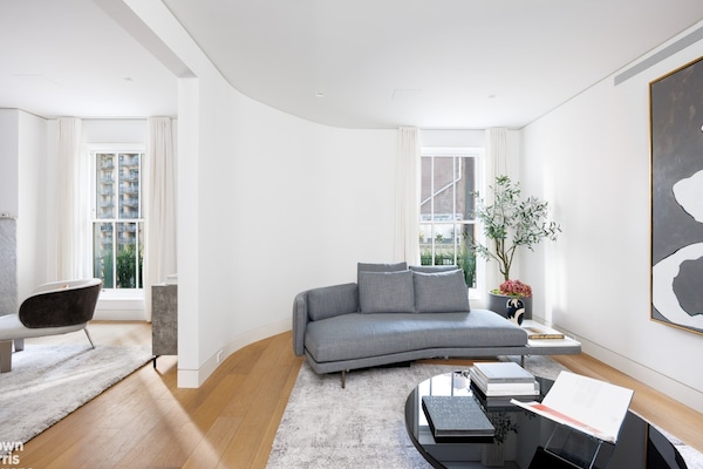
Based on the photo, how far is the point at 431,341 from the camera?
3415 millimetres

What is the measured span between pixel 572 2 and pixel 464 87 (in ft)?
5.02

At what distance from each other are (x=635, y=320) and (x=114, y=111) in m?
6.56

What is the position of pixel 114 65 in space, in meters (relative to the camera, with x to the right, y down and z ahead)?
(-2.30, -1.64, 3.57)

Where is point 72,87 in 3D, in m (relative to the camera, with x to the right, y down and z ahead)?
(-3.14, -1.65, 4.15)

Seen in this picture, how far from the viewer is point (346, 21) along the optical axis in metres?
2.69

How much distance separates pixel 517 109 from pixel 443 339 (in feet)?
10.2

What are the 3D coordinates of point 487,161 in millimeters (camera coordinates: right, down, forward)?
(2062, -1103, 5483)

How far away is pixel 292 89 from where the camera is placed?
158 inches

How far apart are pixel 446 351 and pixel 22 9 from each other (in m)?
4.30

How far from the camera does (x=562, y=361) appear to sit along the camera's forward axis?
12.2 feet

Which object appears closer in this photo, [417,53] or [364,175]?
[417,53]

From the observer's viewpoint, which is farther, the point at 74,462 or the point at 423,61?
the point at 423,61

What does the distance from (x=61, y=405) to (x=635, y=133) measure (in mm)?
5238

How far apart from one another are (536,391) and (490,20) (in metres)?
2.54

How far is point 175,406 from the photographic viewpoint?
281cm

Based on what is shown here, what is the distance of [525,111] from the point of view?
4733 millimetres

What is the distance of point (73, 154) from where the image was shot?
5.26 meters

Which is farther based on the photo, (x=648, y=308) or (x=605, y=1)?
(x=648, y=308)

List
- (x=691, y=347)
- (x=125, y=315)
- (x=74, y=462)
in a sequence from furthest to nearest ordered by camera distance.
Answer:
(x=125, y=315)
(x=691, y=347)
(x=74, y=462)

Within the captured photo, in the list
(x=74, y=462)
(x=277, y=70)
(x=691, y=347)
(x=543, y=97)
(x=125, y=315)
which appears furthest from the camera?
(x=125, y=315)

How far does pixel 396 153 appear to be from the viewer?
551 centimetres

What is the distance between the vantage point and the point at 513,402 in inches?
78.4
